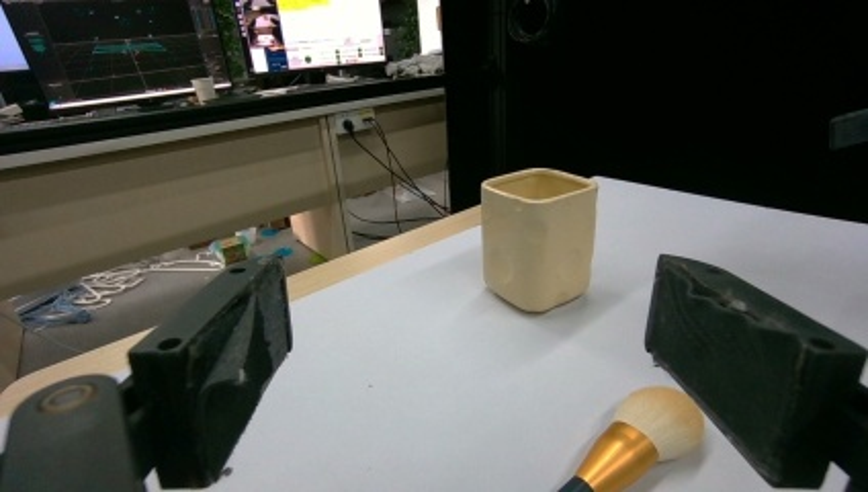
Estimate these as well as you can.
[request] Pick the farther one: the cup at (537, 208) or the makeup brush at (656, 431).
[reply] cup
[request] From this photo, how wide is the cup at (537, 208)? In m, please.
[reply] 0.099
